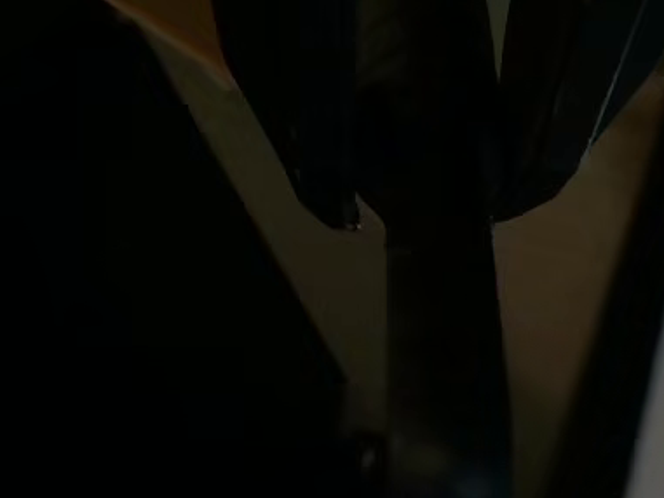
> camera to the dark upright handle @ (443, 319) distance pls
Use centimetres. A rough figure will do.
About 7 cm.
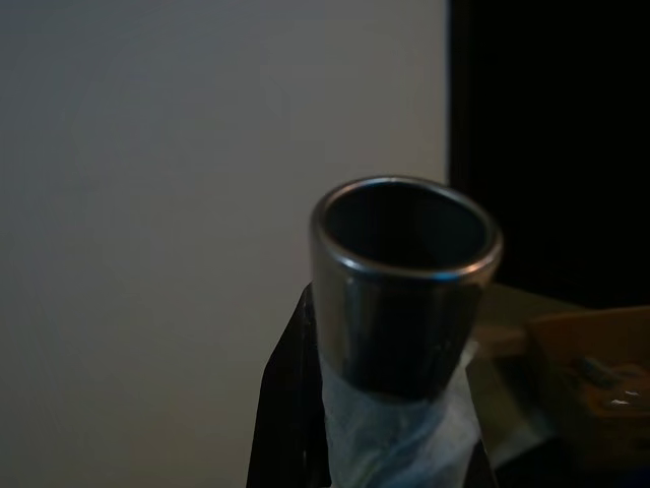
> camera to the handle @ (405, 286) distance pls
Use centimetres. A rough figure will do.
About 6 cm.
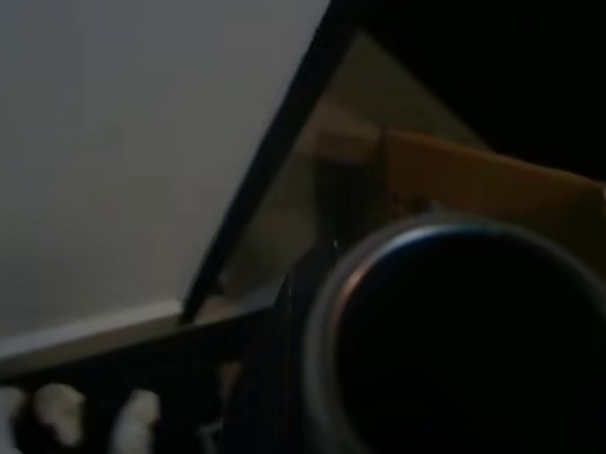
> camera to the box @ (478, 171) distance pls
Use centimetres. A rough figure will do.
About 94 cm.
